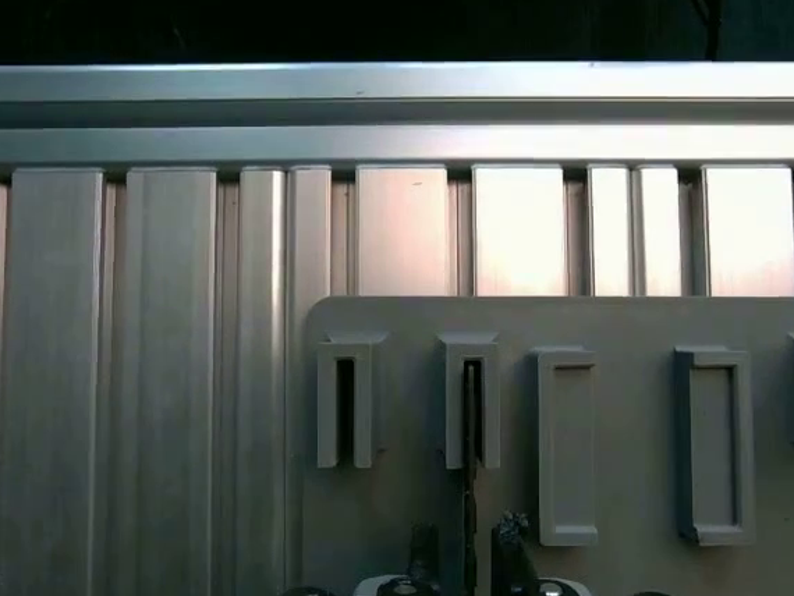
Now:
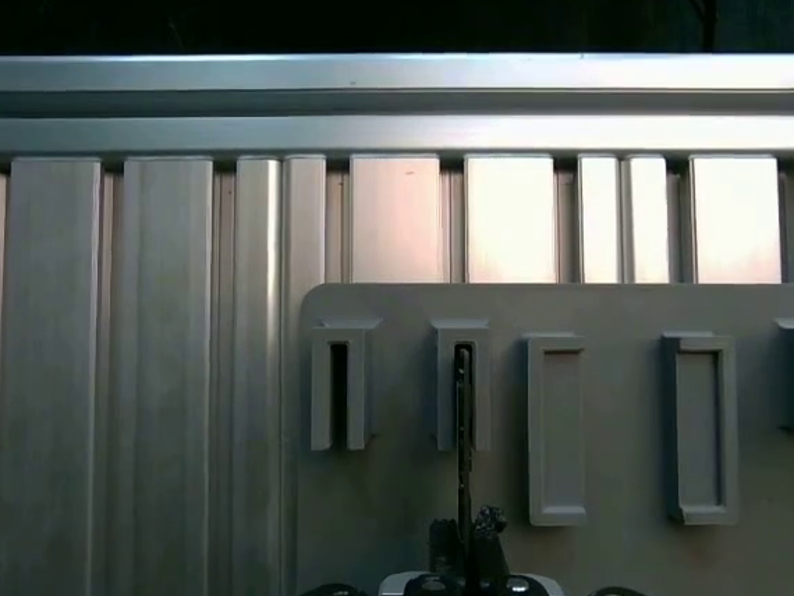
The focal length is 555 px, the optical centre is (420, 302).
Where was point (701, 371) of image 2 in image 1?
[715, 386]
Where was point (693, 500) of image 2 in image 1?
[707, 520]
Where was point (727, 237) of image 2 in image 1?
[741, 249]
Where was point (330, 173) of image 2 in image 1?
[336, 184]
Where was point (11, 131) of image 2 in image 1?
[13, 142]
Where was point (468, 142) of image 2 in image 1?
[476, 152]
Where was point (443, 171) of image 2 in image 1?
[451, 182]
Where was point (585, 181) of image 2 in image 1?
[595, 192]
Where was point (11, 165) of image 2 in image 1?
[12, 175]
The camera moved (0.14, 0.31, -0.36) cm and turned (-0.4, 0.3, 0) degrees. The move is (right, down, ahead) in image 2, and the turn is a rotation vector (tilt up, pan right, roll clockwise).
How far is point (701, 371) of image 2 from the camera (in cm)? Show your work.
In image 1: (715, 386)
Lens distortion: small
Corrected for the turn = (715, 386) rotated by (0.4, -0.3, 0) degrees = (711, 382)
Disparity in y = 382 - 371 = 11 px
Pixels from centre = 382 - 302 = 80 px
Depth = (focal length × move down - pixels from centre × move ahead) / disparity = (555 × 0.31 - 80 × (-0.36)) / 11 = (172.05 - (-28.8)) / 11 = 200.85 / 11 = 18.3 cm
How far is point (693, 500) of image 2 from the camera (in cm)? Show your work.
In image 1: (707, 520)
Lens distortion: small
Corrected for the turn = (707, 520) rotated by (0.4, -0.3, 0) degrees = (703, 515)
Disparity in y = 515 - 500 = 15 px
Pixels from centre = 515 - 302 = 213 px
Depth = (focal length × move down - pixels from centre × move ahead) / disparity = (555 × 0.31 - 213 × (-0.36)) / 15 = (172.05 - (-76.68)) / 15 = 248.73 / 15 = 16.6 cm
